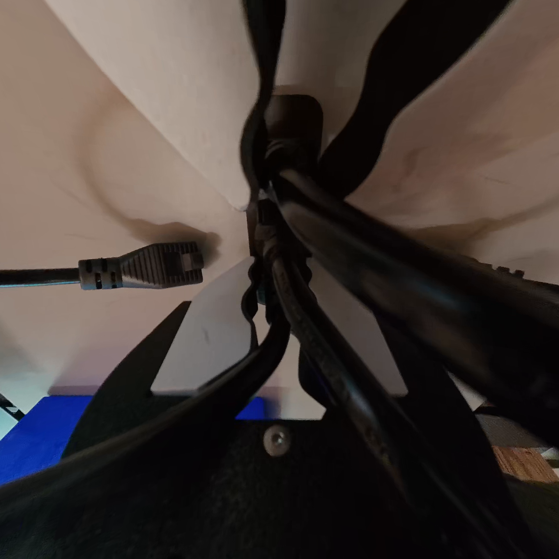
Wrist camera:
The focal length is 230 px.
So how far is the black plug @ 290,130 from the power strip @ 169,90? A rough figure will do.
10 centimeters

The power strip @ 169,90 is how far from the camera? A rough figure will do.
3 centimeters

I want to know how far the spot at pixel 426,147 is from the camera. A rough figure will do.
13 centimeters

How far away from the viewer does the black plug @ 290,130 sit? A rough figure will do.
12 centimeters

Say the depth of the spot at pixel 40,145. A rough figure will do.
13 centimeters

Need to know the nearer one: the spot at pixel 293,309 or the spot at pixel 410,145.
the spot at pixel 293,309

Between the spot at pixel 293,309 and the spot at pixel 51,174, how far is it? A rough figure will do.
17 centimeters

